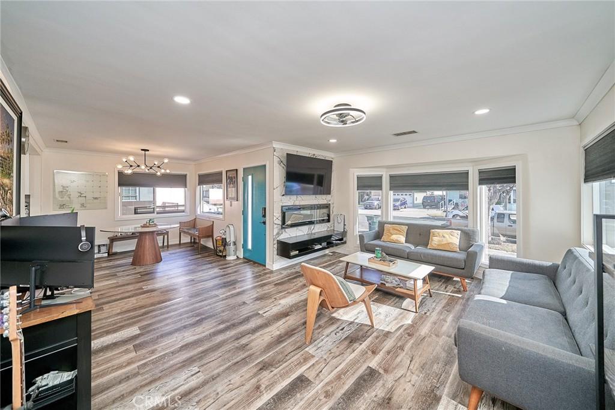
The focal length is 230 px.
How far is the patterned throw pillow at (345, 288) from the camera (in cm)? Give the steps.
Opposite edges: (337, 276), (352, 301)
Physical size ~ 29.4 cm
Size in pixels = sqrt((352 - 337)**2 + (301 - 276)**2) = 29 px
Distance = focal length * physical size / size in pixels = 230 * 29.4 / 29 = 233.2 cm
